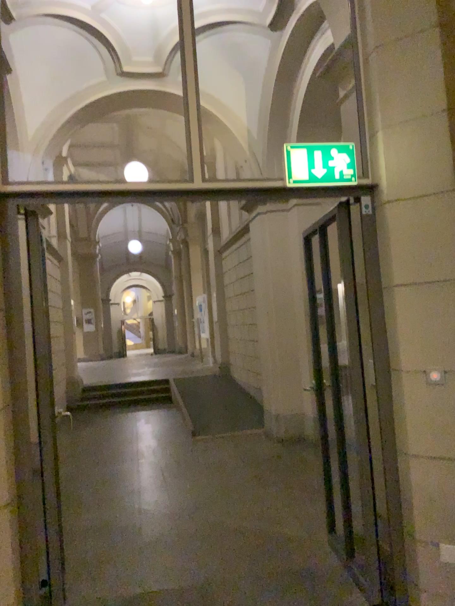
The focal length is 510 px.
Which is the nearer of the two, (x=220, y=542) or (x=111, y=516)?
(x=220, y=542)

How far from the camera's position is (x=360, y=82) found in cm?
255

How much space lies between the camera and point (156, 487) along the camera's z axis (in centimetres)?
456

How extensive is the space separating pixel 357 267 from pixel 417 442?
35.3 inches

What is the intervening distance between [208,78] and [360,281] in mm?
1275

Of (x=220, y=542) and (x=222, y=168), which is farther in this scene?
(x=220, y=542)

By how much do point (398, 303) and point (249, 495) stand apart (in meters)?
2.49

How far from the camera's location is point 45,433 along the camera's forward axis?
7.71ft

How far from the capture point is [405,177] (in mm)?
2381

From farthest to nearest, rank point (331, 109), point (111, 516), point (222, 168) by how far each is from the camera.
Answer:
1. point (111, 516)
2. point (331, 109)
3. point (222, 168)

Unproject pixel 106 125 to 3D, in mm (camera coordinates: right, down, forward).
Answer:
(-569, -812, 2404)

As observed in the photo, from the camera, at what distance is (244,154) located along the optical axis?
2.50m

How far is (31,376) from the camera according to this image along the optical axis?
7.45 ft

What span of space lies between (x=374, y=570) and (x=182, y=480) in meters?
2.32

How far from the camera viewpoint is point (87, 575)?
10.1 ft

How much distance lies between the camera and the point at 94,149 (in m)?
2.38

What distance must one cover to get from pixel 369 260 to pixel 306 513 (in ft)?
7.05

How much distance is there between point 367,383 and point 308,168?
44.2 inches

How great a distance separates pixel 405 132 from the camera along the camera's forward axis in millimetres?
2375

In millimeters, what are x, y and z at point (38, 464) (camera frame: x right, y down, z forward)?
(-855, 761, 2297)

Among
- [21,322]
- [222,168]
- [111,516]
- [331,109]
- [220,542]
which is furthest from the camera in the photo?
[111,516]

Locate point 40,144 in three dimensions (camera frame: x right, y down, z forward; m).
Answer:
(-0.86, -0.70, 2.33)

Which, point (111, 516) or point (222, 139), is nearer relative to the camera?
point (222, 139)
